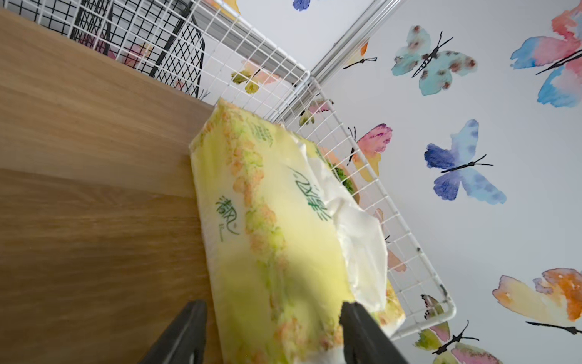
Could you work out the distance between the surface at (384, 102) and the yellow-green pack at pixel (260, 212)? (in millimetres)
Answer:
549
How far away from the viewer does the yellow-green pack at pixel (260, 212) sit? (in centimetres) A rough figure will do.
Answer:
11
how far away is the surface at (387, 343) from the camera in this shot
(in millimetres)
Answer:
77
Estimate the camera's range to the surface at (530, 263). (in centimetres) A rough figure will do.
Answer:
45
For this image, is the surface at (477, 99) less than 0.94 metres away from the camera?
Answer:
Yep
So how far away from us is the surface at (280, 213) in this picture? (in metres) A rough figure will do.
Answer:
0.11
